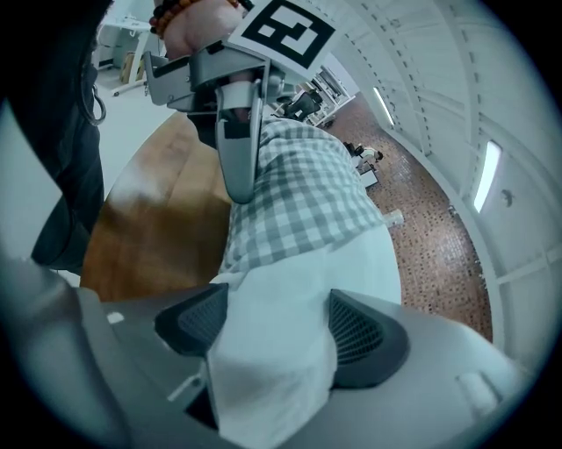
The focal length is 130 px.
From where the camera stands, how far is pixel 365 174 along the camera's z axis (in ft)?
9.857

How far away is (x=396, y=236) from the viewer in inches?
87.90

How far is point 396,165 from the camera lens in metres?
2.788

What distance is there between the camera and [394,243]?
87.00 inches

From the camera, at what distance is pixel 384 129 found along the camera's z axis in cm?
350.1

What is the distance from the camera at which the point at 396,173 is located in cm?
272.7

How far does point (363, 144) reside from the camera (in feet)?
12.856
